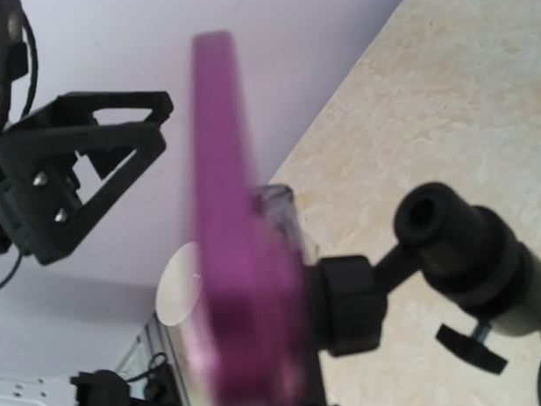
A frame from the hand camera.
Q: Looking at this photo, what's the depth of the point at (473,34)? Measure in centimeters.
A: Depth: 46.8 centimeters.
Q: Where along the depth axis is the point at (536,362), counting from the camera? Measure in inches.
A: That's 11.3 inches.
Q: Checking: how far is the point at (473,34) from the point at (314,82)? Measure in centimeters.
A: About 25.4 centimeters, straight-line.
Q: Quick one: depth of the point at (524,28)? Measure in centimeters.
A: 41.4 centimeters from the camera.
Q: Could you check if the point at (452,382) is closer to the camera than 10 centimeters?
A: No
